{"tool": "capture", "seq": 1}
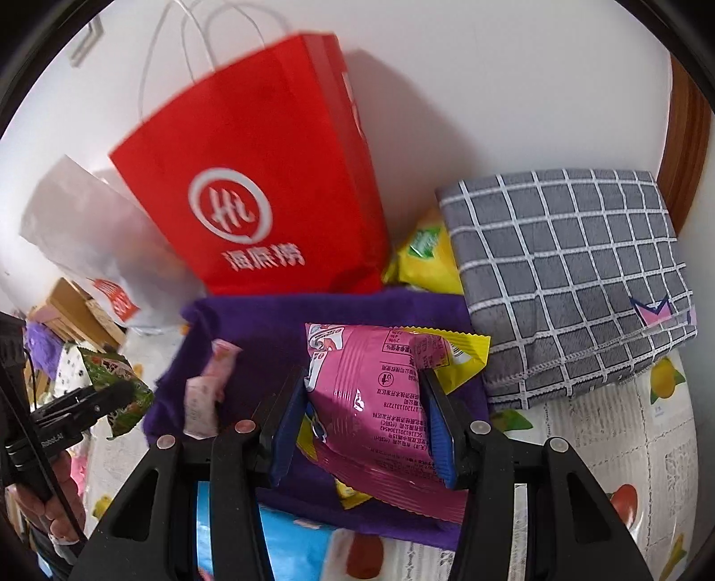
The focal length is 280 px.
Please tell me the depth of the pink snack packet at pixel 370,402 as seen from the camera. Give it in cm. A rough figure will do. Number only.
10
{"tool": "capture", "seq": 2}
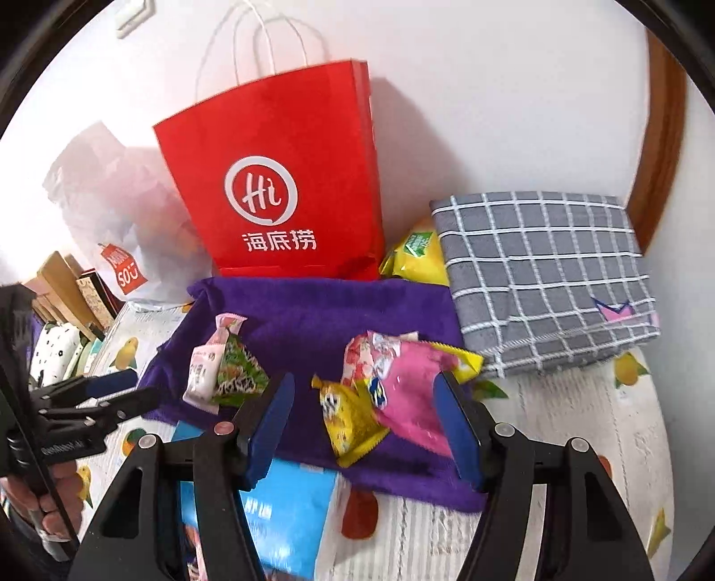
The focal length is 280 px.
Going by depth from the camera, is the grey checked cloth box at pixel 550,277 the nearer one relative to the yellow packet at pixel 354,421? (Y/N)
N
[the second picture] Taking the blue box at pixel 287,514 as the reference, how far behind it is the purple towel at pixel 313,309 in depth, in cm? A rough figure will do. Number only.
20
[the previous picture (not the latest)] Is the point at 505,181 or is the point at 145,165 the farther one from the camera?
point at 505,181
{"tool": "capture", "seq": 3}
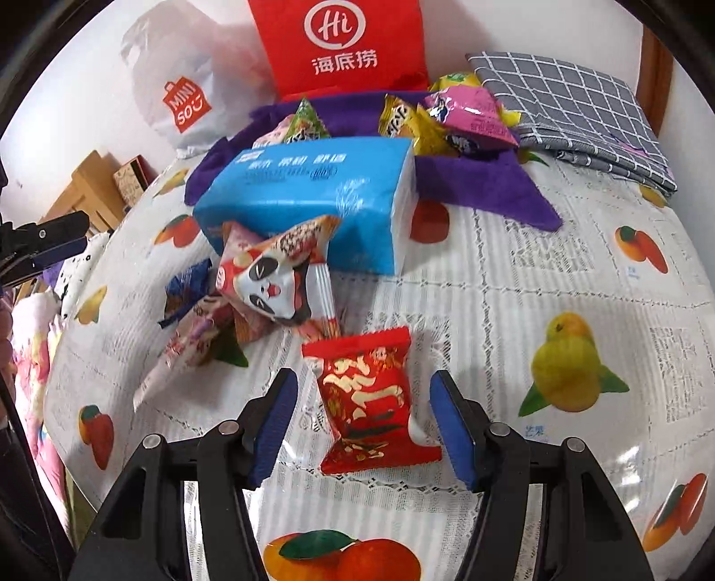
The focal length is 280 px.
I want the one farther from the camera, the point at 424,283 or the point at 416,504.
point at 424,283
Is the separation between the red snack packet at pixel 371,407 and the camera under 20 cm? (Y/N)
Y
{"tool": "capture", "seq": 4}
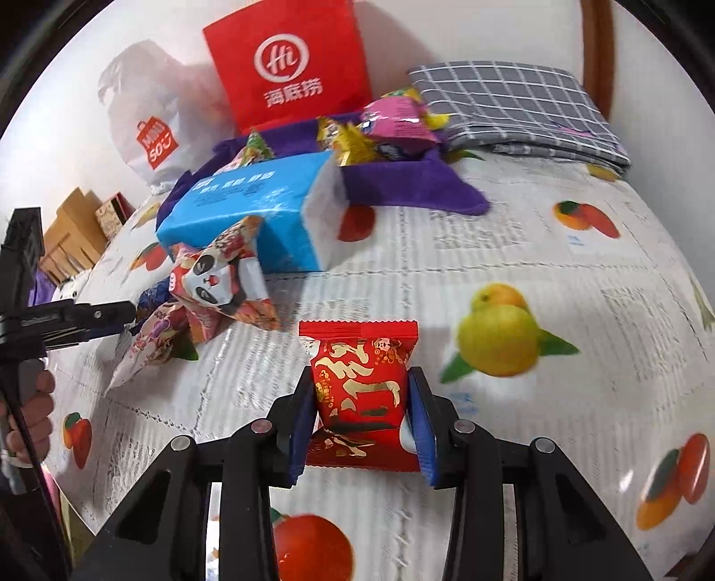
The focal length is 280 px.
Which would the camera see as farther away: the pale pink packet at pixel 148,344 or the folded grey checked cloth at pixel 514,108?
folded grey checked cloth
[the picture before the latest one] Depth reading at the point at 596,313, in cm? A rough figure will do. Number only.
14
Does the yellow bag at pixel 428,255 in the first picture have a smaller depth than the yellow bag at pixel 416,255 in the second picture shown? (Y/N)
Y
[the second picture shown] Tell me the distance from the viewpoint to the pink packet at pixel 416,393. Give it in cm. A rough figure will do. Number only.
18
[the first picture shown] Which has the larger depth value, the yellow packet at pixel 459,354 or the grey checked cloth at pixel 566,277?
grey checked cloth
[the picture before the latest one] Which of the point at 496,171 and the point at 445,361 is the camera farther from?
point at 496,171
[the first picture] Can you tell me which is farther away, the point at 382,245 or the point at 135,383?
point at 382,245
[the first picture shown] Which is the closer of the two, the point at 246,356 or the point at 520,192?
point at 520,192
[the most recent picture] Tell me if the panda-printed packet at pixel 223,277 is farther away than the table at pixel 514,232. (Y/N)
N
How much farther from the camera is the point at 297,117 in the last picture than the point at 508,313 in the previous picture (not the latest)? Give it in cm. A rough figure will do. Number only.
21
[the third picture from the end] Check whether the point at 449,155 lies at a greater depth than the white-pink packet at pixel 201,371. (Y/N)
Y
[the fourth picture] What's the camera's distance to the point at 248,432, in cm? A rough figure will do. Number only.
7
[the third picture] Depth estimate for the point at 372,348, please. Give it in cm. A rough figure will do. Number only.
13
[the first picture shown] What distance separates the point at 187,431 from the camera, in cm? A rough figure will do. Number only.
24
